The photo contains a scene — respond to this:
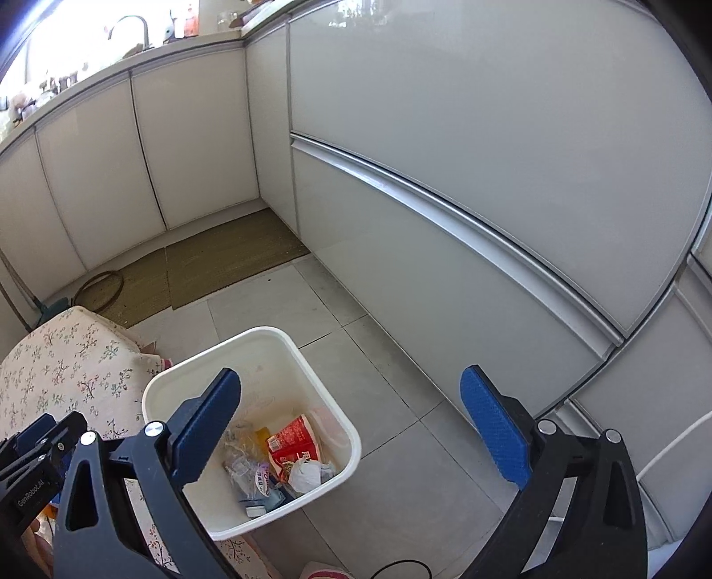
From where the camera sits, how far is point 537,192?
204 mm

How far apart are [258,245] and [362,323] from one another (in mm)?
497

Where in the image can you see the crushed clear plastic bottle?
(242, 467)

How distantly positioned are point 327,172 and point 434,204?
283mm

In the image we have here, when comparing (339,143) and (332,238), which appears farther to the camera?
(332,238)

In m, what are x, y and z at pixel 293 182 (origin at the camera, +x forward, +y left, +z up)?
(0.685, 0.153, 0.301)

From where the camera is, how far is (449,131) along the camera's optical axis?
258 mm

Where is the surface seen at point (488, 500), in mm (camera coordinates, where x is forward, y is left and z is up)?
(386, -279, -416)

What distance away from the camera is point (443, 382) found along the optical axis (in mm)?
463

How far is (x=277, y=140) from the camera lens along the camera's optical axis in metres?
0.67

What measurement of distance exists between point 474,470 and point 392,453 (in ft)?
0.59

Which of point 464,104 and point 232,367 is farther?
point 232,367

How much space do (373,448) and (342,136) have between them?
59.0 centimetres

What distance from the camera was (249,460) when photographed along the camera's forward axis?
39.6 centimetres

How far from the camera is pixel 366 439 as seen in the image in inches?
19.67

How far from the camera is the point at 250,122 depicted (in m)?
0.81

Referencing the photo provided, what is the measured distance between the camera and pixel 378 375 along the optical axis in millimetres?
606

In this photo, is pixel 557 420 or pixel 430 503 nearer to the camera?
pixel 557 420
